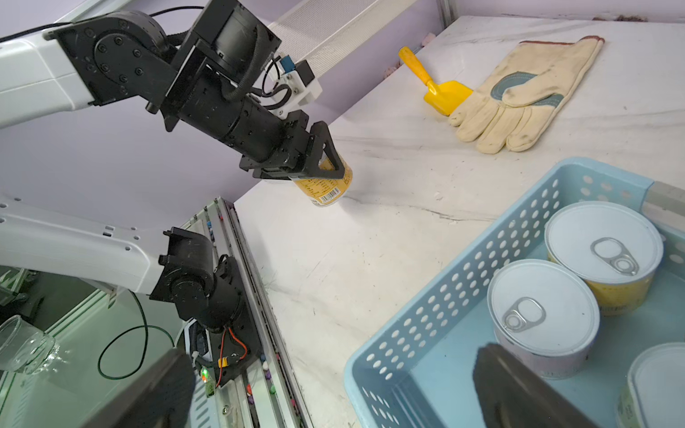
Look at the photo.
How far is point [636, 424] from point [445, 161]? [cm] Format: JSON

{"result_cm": 33.8}

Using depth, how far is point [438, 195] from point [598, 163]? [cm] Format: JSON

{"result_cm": 18.9}

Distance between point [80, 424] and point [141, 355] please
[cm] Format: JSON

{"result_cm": 11.8}

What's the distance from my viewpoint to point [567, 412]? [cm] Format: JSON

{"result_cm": 7.0}

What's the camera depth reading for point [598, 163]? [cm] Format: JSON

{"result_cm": 28.3}

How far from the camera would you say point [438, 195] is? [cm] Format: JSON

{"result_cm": 44.6}

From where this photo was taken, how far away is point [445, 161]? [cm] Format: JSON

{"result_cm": 47.9}

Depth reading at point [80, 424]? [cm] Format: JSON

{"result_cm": 48.4}

